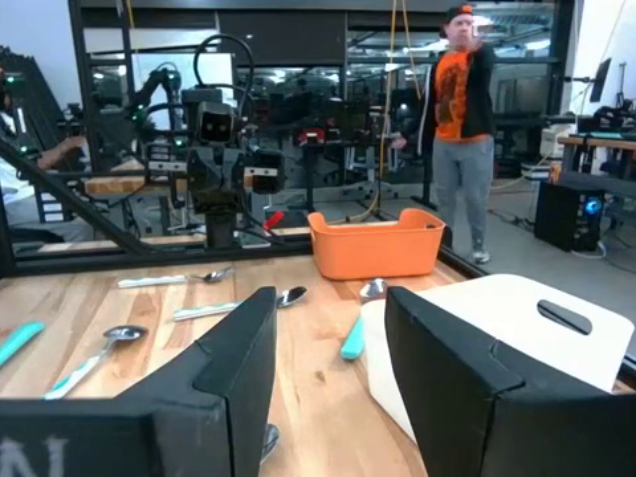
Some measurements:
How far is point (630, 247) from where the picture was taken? Point (630, 247) sits about 3.38 meters away.
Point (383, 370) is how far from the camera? Close to 0.37 meters.
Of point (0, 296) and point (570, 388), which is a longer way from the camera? Point (0, 296) sits farther back.
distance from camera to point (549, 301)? Its depth is about 0.43 meters.
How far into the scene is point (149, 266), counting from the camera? The depth is 0.72 meters.
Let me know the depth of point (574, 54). Maybe 4.92 meters.
